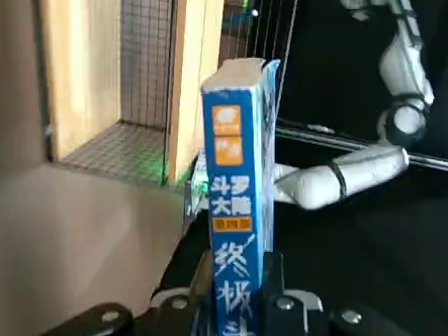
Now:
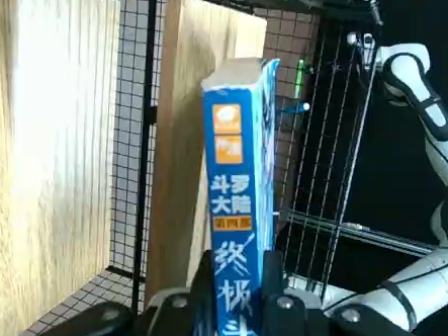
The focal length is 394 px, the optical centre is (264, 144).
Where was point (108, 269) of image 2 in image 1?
[119, 121]
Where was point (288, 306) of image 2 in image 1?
on the gripper
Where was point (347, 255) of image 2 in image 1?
[293, 152]
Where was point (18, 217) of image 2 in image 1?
[73, 64]
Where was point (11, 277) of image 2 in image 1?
[71, 106]
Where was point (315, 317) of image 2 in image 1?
on the gripper
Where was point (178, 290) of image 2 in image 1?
on the gripper
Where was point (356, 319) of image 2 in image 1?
on the gripper
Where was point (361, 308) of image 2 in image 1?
on the gripper
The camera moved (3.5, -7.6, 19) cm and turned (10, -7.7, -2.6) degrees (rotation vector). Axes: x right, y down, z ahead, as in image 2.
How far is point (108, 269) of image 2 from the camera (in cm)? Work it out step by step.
Match in image 1: (119, 121)
Lens distortion: small
Corrected for the turn = (119, 121) rotated by (-10, 7.7, 2.6) degrees = (176, 184)
Shift in y = 184 - 269 = -85 px
Pixels from centre = 184 - 144 = 40 px
Depth = (focal length · move down - pixels from centre · move ahead) / shift = (394 · (-7.6) - 40 · 19) / (-85) = (-2994.4 - 760) / (-85) = -3754.4 / (-85) = 44.2 cm
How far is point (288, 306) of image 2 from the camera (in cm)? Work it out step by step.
Match in image 1: it moves with the camera, so can't triangulate
Depth by eye ≈ 10.7 cm
